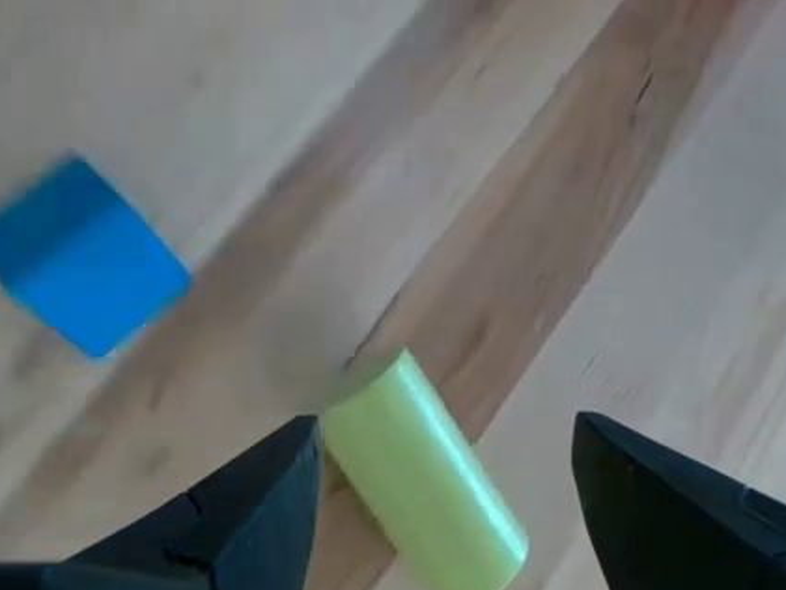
Would the left-right distance between the blue cube seen at (x=79, y=254) and the light green cylinder seen at (x=422, y=482) start shrinking if the blue cube seen at (x=79, y=254) rolled toward the left of the picture?
(A) yes (B) no
Answer: B
If a text caption were centered exactly between the blue cube seen at (x=79, y=254) and the light green cylinder seen at (x=422, y=482), on which side of the caption would the blue cube seen at (x=79, y=254) be: left or right?
(A) right (B) left
Answer: B
In image coordinates where y increases downward, which object has the smaller y value: the light green cylinder seen at (x=422, y=482) or the blue cube seen at (x=79, y=254)?
(A) the light green cylinder (B) the blue cube
Answer: B
